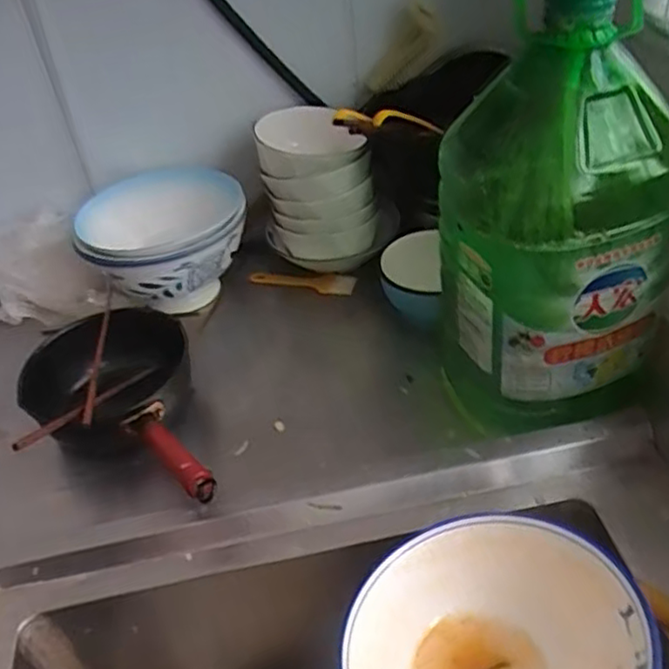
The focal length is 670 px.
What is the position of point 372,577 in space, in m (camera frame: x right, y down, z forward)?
(0.030, 0.192, 0.532)

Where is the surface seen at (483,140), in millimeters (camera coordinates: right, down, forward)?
(135, -176, 610)

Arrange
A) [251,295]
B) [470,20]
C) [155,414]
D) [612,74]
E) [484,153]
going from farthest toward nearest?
[251,295]
[470,20]
[155,414]
[484,153]
[612,74]

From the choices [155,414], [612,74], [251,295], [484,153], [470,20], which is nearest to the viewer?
[612,74]

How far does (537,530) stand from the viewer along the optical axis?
53.6 centimetres

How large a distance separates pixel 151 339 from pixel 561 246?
505 mm

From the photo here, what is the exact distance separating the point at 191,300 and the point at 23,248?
0.840ft

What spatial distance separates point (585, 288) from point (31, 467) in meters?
0.611

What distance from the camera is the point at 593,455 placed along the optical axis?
645 millimetres

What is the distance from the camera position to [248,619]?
66.5 centimetres

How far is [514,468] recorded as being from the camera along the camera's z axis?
63.6 centimetres

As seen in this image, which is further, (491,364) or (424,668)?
(491,364)

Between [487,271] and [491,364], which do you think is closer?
[487,271]

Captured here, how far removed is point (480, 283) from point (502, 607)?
26.9 centimetres

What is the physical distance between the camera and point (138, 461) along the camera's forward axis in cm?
73.8

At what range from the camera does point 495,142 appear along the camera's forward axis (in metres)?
0.613

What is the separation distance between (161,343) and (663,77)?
60.9 centimetres

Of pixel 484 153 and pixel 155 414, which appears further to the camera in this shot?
pixel 155 414

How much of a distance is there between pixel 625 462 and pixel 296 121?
630 mm

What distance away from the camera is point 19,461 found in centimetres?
76.8

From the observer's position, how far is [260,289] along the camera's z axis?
1.008 meters

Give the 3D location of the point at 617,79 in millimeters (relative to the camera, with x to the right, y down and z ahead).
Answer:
(221, -199, 525)

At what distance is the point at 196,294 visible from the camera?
99.2 cm
